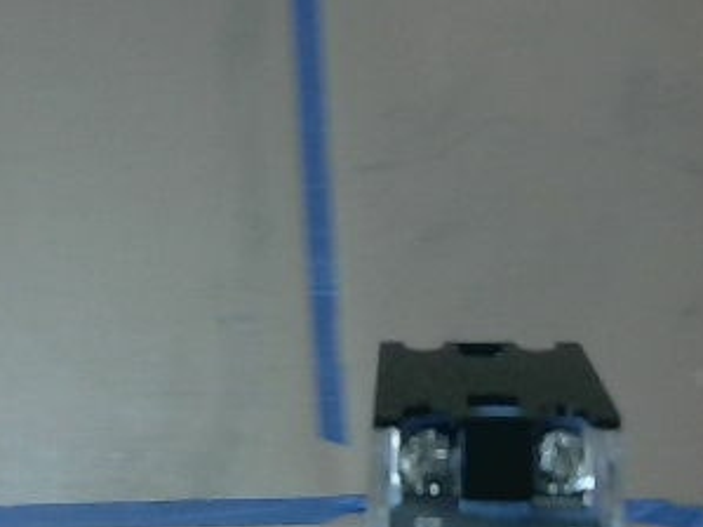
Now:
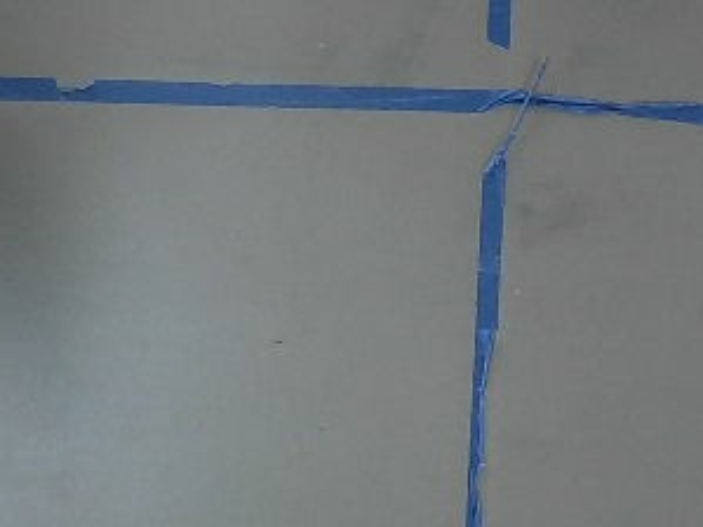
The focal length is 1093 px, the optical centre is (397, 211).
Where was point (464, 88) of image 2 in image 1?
[295, 497]
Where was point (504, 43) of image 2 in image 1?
[340, 439]
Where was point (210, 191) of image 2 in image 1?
out of view
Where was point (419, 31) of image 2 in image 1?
[235, 432]
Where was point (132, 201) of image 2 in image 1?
out of view
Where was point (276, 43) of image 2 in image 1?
[64, 456]
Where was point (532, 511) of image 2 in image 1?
out of view
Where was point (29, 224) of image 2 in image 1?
out of view
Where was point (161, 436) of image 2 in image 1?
out of view
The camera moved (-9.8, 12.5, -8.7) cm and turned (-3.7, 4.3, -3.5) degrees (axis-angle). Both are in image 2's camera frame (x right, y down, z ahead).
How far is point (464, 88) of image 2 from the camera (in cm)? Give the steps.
In image 1: (295, 497)
Lens distortion: small
With the camera's turn undone = (295, 497) rotated by (3.7, -4.3, 3.5) degrees = (198, 416)
Disparity in y = 416 − 88 = 328 px
Pixels from centre = 416 − 211 = 205 px
Depth = (focal length × move down − pixels from centre × move ahead) / disparity = (1093 × 12.5 − 205 × (-8.7)) / 328 = (13662.5 − (-1783.5)) / 328 = 15446 / 328 = 47.1 cm
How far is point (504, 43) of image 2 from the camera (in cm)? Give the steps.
In image 1: (340, 439)
Lens distortion: small
With the camera's turn undone = (340, 439) rotated by (3.7, -4.3, 3.5) degrees = (247, 361)
Disparity in y = 361 − 43 = 318 px
Pixels from centre = 361 − 211 = 150 px
Depth = (focal length × move down − pixels from centre × move ahead) / disparity = (1093 × 12.5 − 150 × (-8.7)) / 318 = (13662.5 − (-1305)) / 318 = 14967.5 / 318 = 47.1 cm
